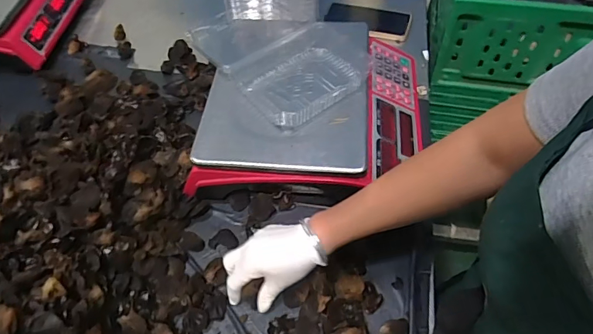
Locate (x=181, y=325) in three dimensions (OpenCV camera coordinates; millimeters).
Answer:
(-139, 193, 532)

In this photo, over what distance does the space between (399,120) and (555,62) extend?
1.109 feet

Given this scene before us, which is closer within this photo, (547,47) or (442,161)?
(442,161)

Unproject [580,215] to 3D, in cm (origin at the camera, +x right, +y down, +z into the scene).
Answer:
(16.6, 2.8, 25.0)

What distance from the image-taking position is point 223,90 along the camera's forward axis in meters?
0.605

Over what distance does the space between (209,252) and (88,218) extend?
0.505ft

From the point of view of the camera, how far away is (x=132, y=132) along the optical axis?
656mm

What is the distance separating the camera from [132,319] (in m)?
0.506

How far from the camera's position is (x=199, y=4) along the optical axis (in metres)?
0.949

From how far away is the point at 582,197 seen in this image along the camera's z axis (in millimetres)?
253

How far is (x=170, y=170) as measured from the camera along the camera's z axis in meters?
0.615

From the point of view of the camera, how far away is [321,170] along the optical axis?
0.532m

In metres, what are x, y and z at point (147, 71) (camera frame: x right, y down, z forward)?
(-0.276, -0.177, 0.810)

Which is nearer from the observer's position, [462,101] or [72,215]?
[72,215]

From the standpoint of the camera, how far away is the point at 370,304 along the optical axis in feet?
1.712

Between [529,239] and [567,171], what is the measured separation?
5.1cm

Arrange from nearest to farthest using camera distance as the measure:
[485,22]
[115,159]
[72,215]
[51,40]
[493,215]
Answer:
[493,215] < [72,215] < [115,159] < [485,22] < [51,40]

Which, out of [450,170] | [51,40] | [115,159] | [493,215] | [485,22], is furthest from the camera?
[51,40]

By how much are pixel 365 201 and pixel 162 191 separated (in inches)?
10.95

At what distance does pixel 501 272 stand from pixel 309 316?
0.958ft

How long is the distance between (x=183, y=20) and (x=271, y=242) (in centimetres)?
59.4

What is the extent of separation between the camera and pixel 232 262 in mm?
519

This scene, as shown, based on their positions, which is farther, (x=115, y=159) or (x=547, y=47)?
(x=547, y=47)
